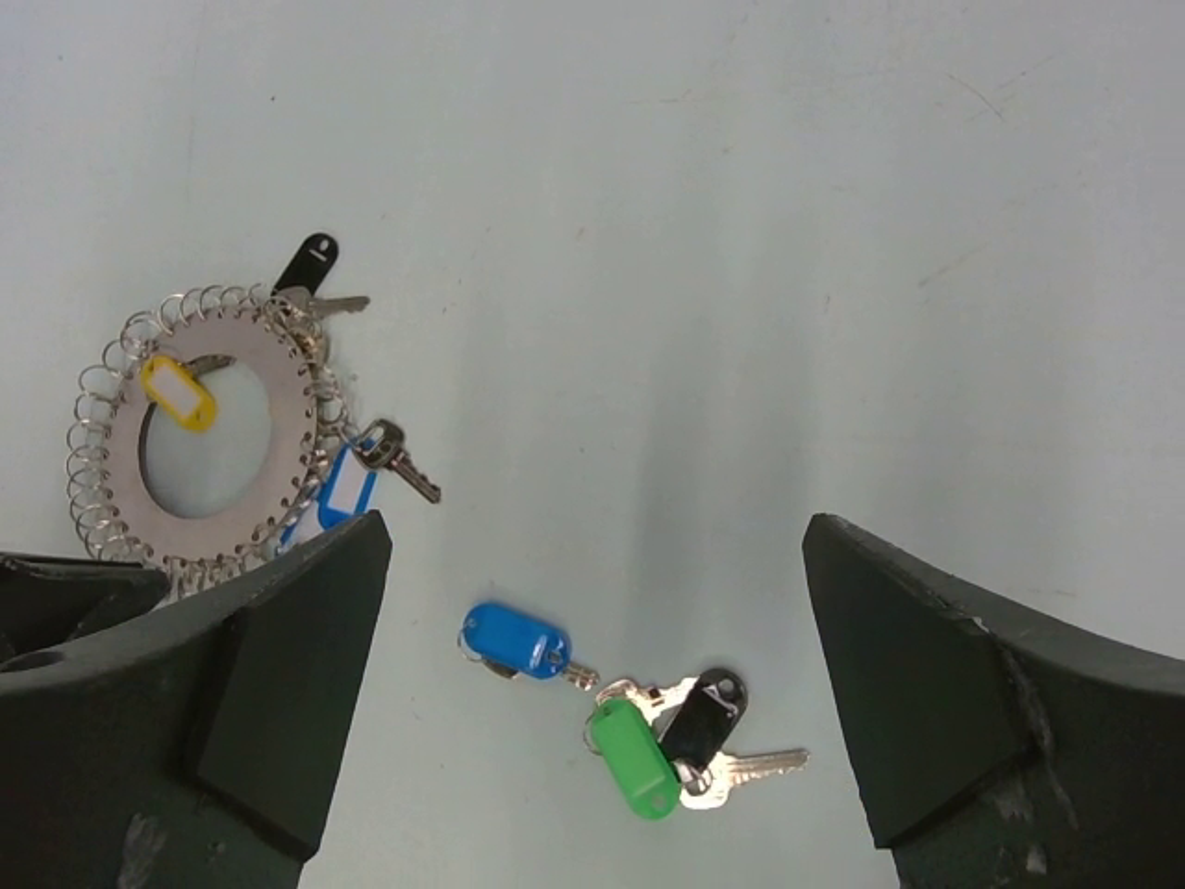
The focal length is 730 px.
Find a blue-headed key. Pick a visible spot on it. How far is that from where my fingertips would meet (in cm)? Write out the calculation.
Where the fingertips would meet: pixel (595, 531), depth ~ 14.9 cm
Blue-headed key: pixel (515, 643), depth ~ 31.1 cm
Ahead = object depth - fingertip depth = 31.1 - 14.9 = 16.2 cm
Right of the fingertips ~ -3.5 cm
Down from the fingertips ~ 6.7 cm
Straight-line distance = sqrt(ahead**2 + right**2 + down**2) = sqrt(16.2**2 + (-3.5)**2 + 6.7**2) = 17.9 cm
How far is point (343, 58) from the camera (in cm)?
41.1
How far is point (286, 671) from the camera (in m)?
0.103
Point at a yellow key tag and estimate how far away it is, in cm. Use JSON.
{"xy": [167, 380], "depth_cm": 38.7}
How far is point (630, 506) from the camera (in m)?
0.320
